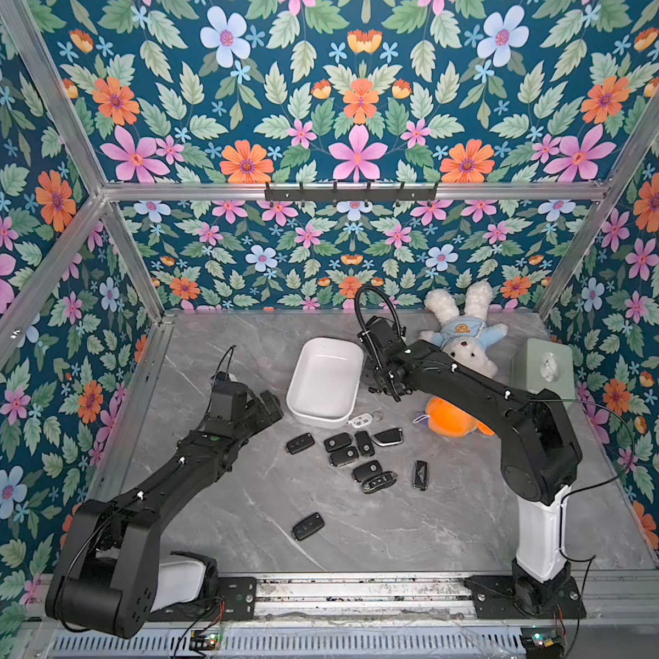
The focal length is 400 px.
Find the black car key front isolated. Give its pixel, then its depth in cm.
(311, 525), 82.7 cm
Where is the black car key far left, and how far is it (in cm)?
(294, 445), 94.1 cm
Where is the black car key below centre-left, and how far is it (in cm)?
(346, 454), 92.6 cm
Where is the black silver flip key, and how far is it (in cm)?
(385, 438), 95.8 cm
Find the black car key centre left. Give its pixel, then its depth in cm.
(342, 440), 95.1 cm
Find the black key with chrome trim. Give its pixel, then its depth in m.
(378, 484), 0.875 m
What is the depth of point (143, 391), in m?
1.080
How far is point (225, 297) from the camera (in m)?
1.228
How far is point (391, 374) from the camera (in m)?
0.693
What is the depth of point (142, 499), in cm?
48.1
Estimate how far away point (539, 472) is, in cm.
52.1
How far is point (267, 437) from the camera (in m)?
0.970
